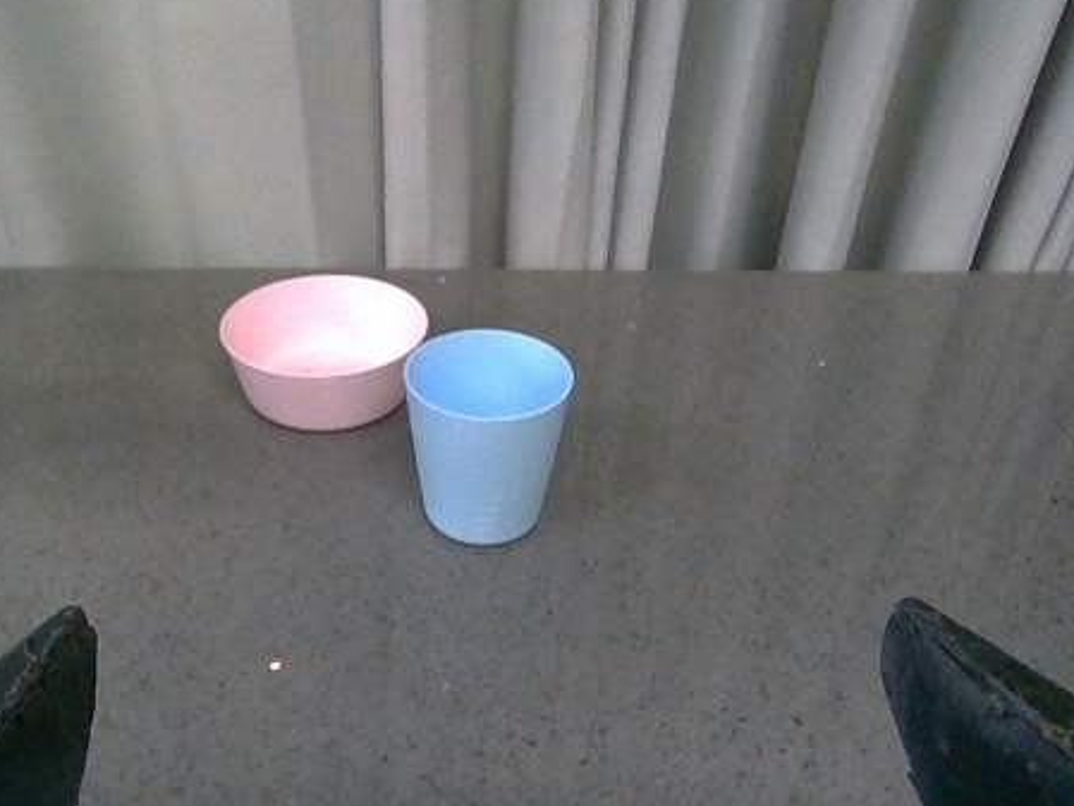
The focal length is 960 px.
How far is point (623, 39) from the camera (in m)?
0.609
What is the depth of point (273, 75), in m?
0.650
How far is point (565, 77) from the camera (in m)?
0.624
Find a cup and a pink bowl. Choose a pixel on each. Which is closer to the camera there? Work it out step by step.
Cup: pixel (489, 391), depth ≈ 47.8 cm
Pink bowl: pixel (319, 345), depth ≈ 61.0 cm
Comparison: 47.8 < 61.0
Answer: cup
